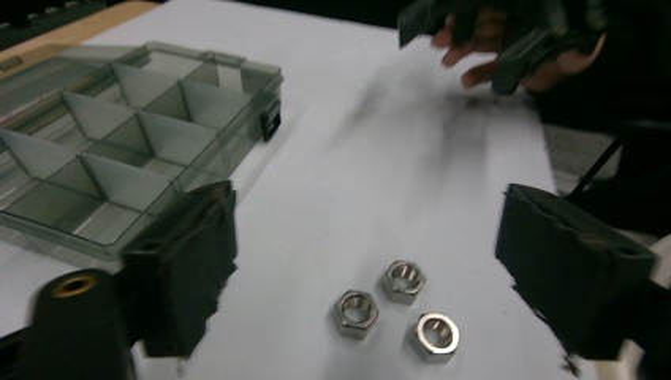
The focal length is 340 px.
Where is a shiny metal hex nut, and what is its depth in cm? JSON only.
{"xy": [434, 339], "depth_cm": 17.8}
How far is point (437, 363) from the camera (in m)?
0.171
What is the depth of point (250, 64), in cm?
29.7
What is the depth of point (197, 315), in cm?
7.4
